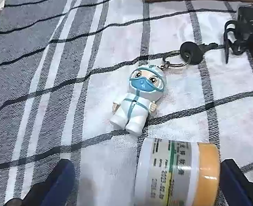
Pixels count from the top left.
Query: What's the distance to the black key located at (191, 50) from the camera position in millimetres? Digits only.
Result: 173
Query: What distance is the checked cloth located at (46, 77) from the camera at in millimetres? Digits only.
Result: 181
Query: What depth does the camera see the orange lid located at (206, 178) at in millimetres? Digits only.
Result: 87
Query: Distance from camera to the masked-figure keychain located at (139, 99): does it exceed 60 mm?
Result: Yep.
